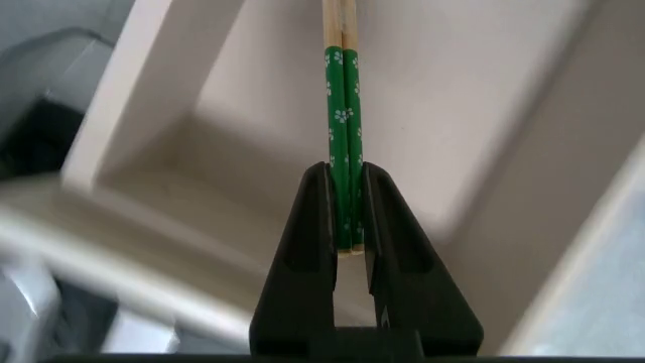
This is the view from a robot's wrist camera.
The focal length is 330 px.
Give me the depth of the spot at column 482, row 126. Answer in centimeters.
Answer:
The camera depth at the spot at column 482, row 126 is 35.6 centimetres.
Has the spot at column 84, row 265 got more than 40 centimetres of space between it and the camera? Yes or no?
Answer:
No
Can you tell how far the spot at column 388, row 65 is from the camera? Answer in centimeters.
Answer:
In camera coordinates, the spot at column 388, row 65 has a depth of 34.1 centimetres.
How far apart are the spot at column 200, row 58 and the spot at column 97, row 139 in real space, point to point? Answer in centimeters.
Answer:
Between the spot at column 200, row 58 and the spot at column 97, row 139, the distance is 12.2 centimetres.
